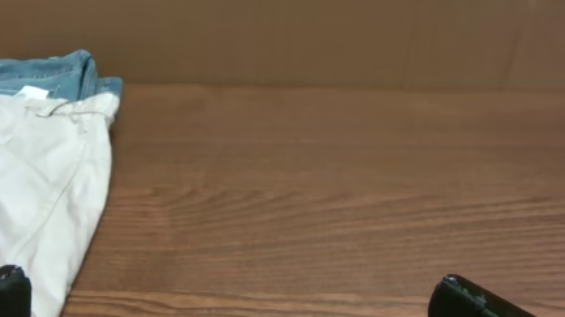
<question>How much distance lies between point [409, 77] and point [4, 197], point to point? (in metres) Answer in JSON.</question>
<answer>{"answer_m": 0.534}</answer>
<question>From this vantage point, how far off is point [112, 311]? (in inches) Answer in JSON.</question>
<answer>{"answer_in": 11.2}</answer>
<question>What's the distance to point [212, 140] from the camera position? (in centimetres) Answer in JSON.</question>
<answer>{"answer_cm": 48.7}</answer>
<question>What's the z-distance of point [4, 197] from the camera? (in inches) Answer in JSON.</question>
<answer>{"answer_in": 12.6}</answer>
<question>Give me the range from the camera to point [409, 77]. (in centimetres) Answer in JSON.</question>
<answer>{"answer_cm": 63.3}</answer>
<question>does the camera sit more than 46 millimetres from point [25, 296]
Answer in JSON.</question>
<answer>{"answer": true}</answer>
